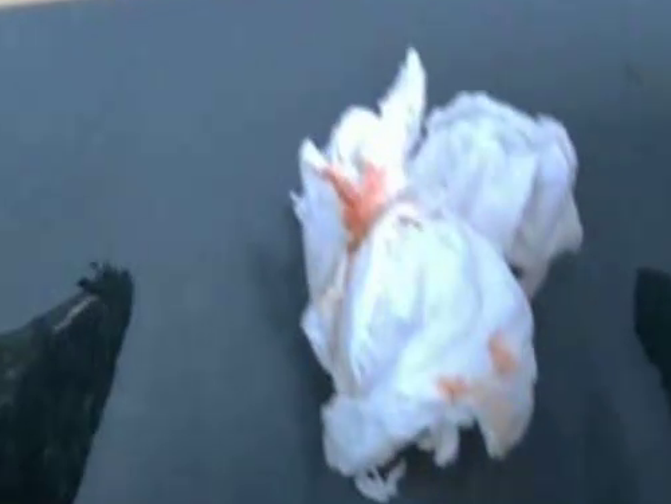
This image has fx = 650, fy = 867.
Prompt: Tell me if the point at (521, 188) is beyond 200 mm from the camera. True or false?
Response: false

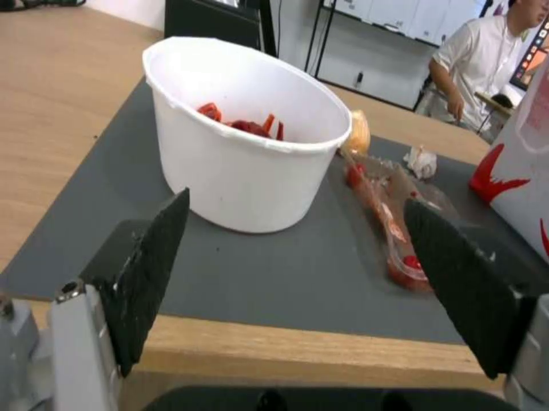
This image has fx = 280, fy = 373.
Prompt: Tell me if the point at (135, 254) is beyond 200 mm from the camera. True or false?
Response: false

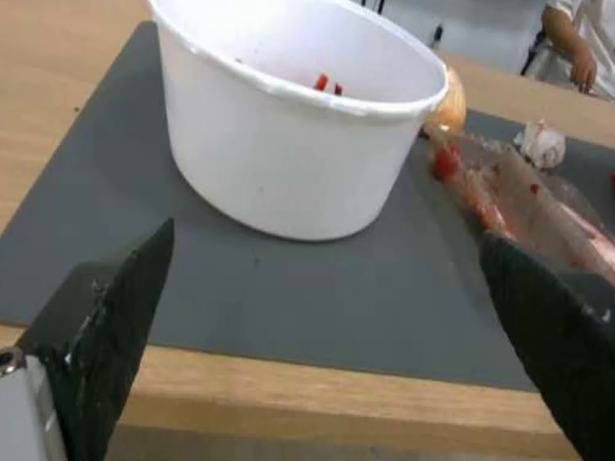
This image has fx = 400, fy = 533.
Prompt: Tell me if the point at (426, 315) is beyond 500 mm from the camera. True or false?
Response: false

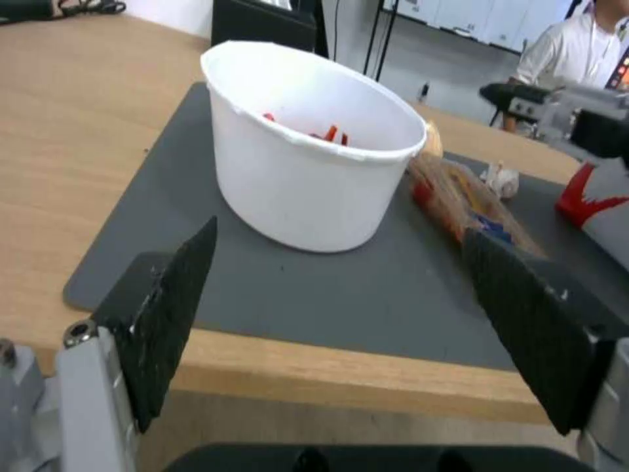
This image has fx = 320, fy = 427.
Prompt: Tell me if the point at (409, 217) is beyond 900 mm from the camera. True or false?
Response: false

